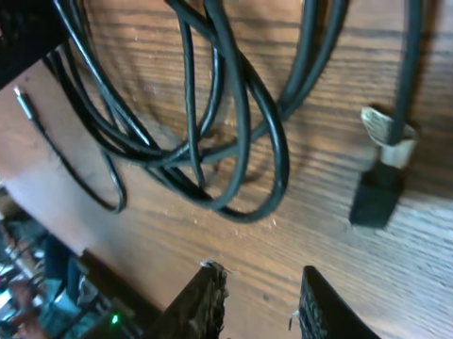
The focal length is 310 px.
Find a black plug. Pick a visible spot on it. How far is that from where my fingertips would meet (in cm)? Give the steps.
Where the fingertips would meet: pixel (265, 280), depth ≈ 9.5 cm
Black plug: pixel (378, 192), depth ≈ 9.1 cm
Ahead = object depth − fingertip depth = 9.1 − 9.5 = -0.4 cm
Right of the fingertips ≈ 3.4 cm
Down from the fingertips ≈ -2.8 cm
Straight-line distance = √(ahead² + right² + down²) = √((-0.4)² + 3.4² + (-2.8)²) = 4.4 cm
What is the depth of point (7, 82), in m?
0.128
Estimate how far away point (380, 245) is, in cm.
11.1
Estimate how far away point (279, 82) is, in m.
0.102
